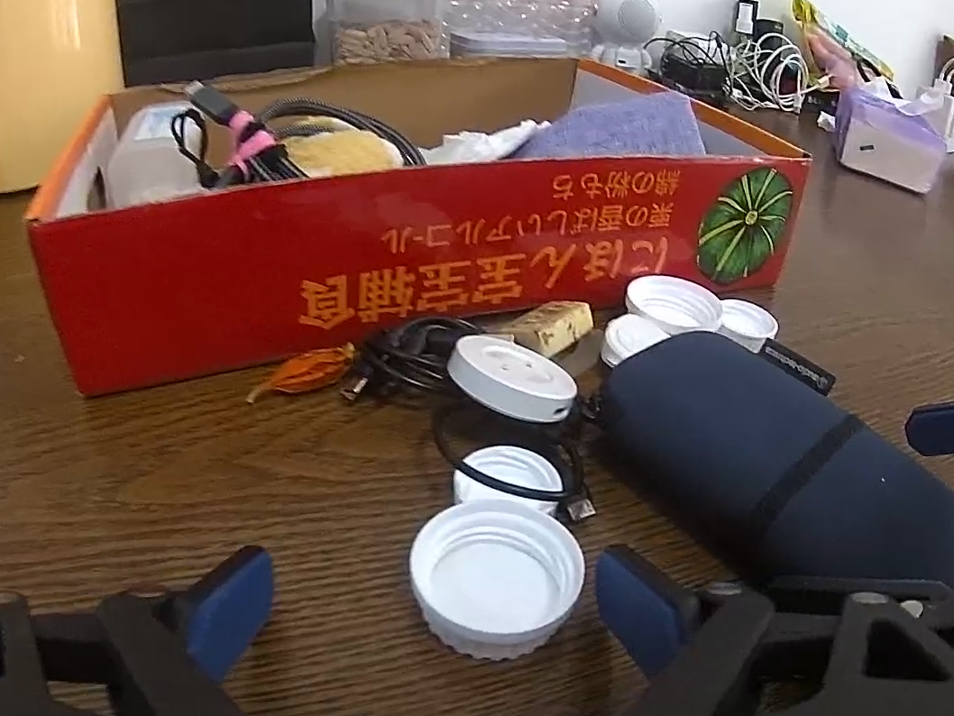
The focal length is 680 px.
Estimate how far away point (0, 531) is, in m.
0.176
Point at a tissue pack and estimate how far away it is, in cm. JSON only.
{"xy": [887, 141], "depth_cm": 49.2}
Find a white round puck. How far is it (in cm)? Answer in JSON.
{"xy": [510, 375], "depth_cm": 20.2}
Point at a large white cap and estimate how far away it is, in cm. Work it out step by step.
Position in the image: (497, 577)
Endpoints: (413, 539), (569, 617)
Size in pixels = sqrt((569 - 413)^2 + (617 - 539)^2) = 174 px
Real size: about 4.2 cm
Depth = focal length * real size / size in pixels = 680 * 4.2 / 174 = 16.4 cm
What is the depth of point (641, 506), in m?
0.193
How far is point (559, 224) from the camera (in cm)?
24.7
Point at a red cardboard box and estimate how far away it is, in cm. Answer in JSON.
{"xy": [403, 292], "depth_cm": 24.3}
